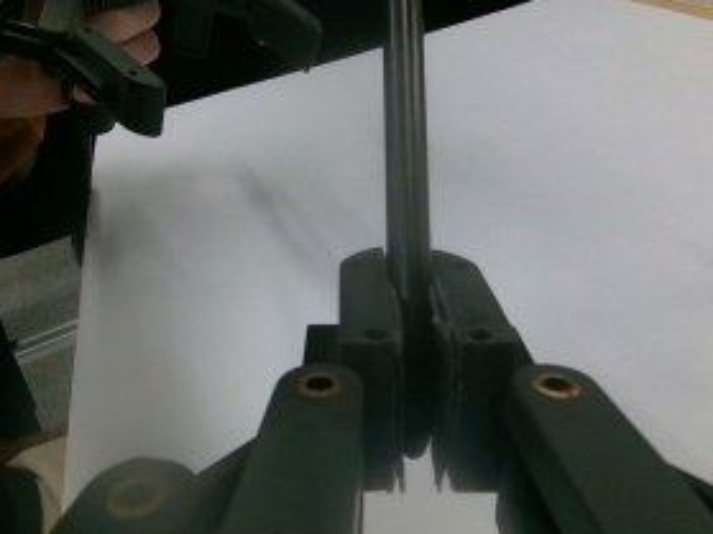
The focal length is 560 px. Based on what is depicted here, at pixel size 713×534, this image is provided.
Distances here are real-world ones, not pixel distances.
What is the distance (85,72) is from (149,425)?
0.137 meters

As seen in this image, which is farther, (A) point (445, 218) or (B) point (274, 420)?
(A) point (445, 218)

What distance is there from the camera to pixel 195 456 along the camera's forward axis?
0.210m

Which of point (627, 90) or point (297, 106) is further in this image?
point (297, 106)

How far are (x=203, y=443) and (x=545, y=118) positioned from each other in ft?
0.951

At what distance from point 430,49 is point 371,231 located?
0.280m

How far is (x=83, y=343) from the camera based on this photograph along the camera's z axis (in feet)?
0.898

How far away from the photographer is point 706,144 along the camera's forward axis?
0.308m

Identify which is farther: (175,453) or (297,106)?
(297,106)

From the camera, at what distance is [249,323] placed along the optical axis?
0.263 metres

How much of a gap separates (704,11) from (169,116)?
1.660 ft

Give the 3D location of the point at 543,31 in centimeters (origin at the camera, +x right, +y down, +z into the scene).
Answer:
(16.5, -20.8, 48.8)

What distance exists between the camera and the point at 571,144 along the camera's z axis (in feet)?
1.098

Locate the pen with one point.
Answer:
(402, 121)

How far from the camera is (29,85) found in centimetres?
28.2

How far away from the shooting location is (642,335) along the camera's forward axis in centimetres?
21.6

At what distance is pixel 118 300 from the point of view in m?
0.295

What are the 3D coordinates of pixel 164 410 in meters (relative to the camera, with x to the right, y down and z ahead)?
(-0.080, 0.060, 0.231)
